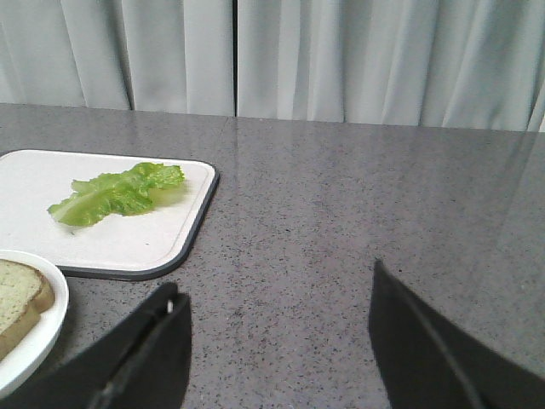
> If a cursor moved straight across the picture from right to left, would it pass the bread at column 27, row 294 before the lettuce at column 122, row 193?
no
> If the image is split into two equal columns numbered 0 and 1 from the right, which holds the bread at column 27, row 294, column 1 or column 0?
column 1
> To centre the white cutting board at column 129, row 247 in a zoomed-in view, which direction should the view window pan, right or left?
left
